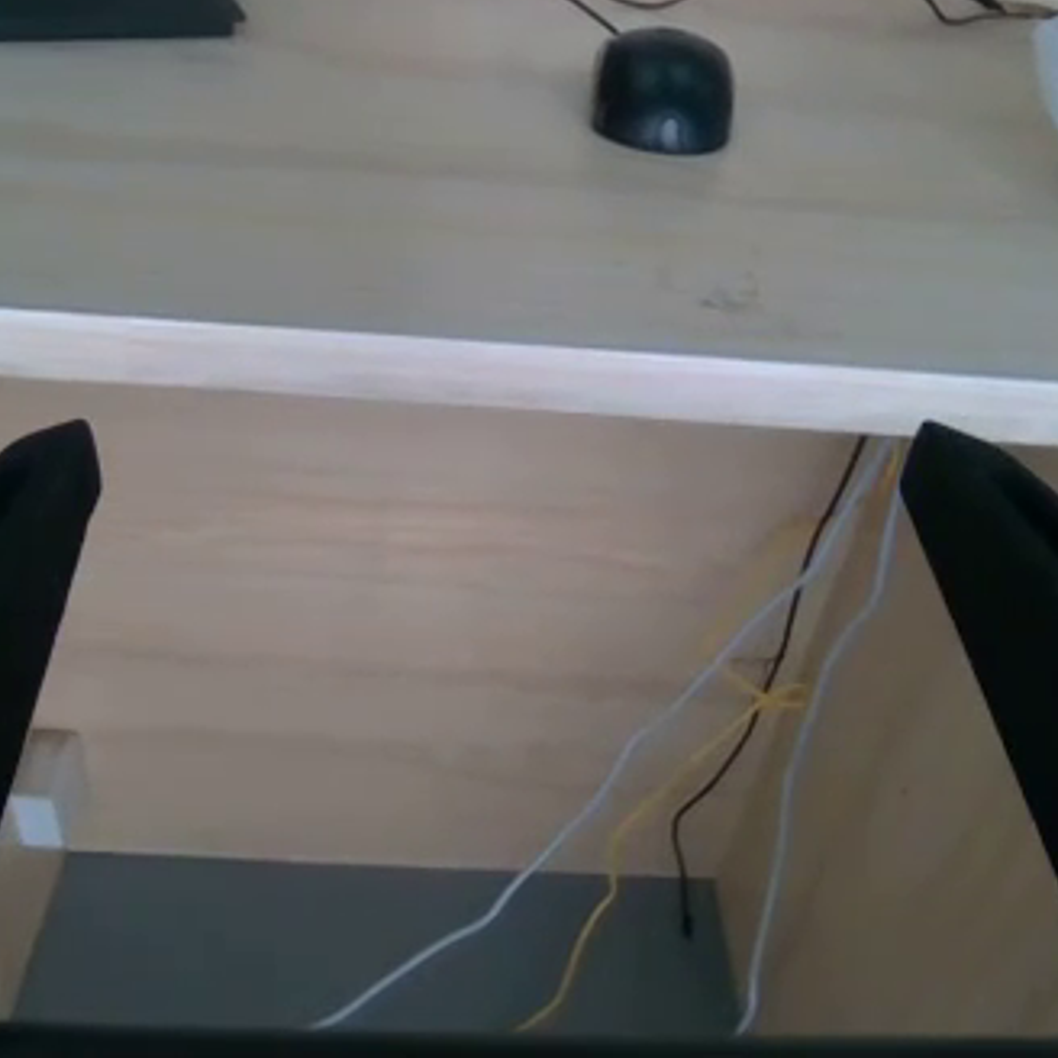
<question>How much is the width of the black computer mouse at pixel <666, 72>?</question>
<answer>1.9 in</answer>
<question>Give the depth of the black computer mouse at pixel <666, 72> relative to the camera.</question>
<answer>14.3 in</answer>
